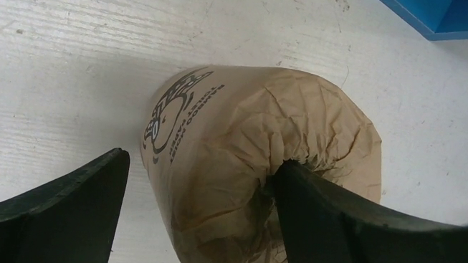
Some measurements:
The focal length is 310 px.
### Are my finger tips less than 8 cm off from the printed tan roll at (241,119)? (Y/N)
Y.

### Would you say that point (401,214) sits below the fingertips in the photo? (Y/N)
Y.

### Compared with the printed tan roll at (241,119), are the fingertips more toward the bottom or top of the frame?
Bottom.

